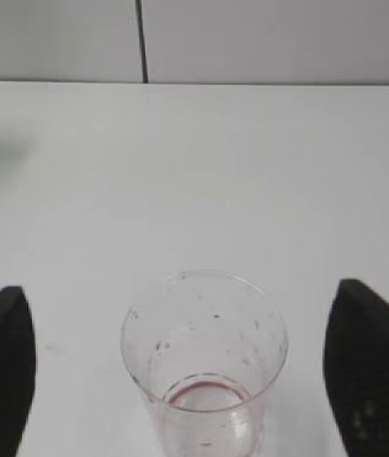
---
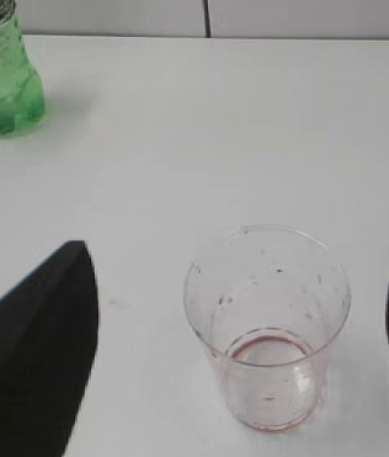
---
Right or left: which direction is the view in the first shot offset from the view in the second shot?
right
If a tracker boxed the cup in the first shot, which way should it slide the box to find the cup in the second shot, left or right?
right
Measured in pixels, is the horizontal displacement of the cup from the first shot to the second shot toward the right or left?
right
